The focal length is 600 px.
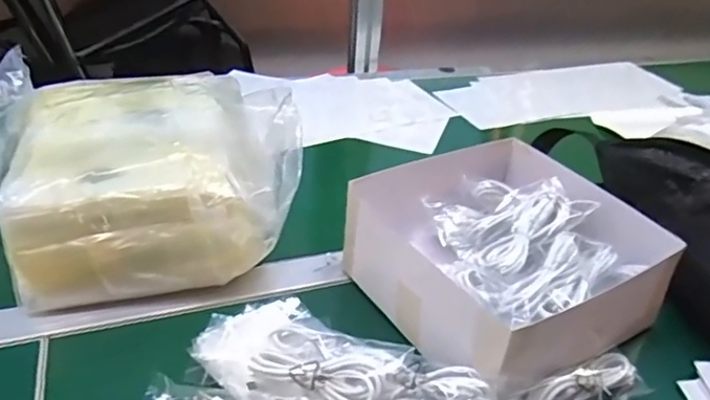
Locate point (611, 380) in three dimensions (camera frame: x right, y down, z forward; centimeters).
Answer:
(19.1, 13.5, 43.3)

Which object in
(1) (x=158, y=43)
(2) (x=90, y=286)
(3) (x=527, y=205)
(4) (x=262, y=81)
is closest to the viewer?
(2) (x=90, y=286)

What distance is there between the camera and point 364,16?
94.0 centimetres

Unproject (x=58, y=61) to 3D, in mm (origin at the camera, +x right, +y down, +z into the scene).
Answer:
(-609, -285, 1277)

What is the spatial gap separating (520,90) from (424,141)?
0.219 meters

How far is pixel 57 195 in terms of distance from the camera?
455mm

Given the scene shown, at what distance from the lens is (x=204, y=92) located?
0.568 m

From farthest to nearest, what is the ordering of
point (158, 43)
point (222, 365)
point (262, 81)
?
point (158, 43) > point (262, 81) > point (222, 365)

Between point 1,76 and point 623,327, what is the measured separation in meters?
0.598

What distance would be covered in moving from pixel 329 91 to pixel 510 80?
295mm

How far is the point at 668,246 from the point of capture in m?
0.469

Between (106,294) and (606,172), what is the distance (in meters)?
0.502

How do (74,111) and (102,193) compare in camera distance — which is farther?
(74,111)

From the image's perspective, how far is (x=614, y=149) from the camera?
2.078 ft

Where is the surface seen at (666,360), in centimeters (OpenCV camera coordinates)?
(25.8, 13.3, 47.9)

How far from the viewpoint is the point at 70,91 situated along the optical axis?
0.576 meters

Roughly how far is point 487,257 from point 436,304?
0.097 meters

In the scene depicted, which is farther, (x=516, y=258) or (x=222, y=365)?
(x=516, y=258)

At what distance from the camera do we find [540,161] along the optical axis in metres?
0.579

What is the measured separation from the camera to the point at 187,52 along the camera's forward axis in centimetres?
157.1

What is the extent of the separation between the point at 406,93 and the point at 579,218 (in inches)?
18.05

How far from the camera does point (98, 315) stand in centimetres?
50.0

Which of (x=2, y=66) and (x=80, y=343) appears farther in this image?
(x=2, y=66)
